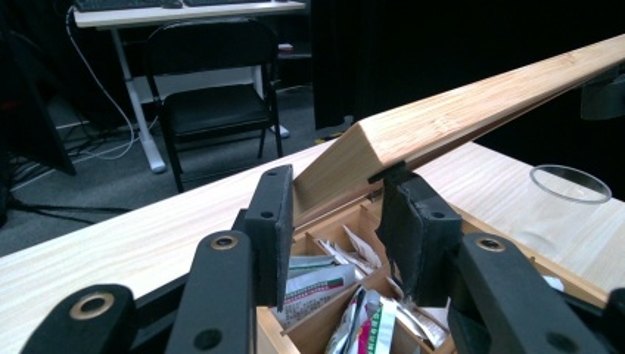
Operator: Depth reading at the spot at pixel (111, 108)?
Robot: Close to 1868 millimetres.
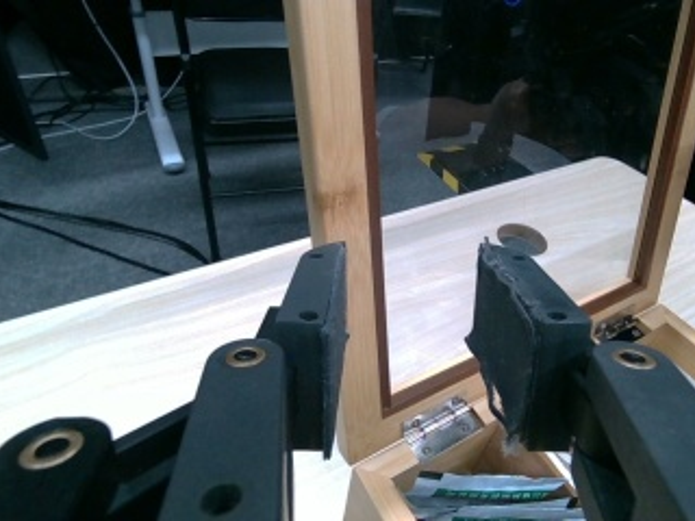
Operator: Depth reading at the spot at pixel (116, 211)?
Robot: Close to 1415 millimetres.
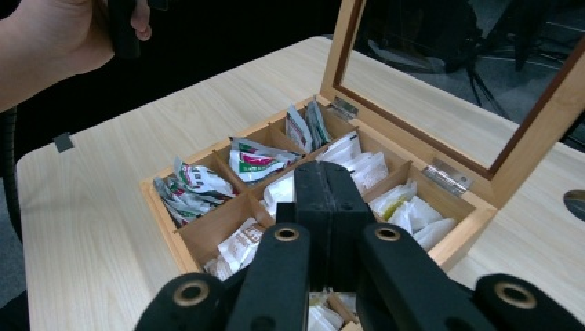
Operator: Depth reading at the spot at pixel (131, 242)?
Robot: Close to 332 millimetres.
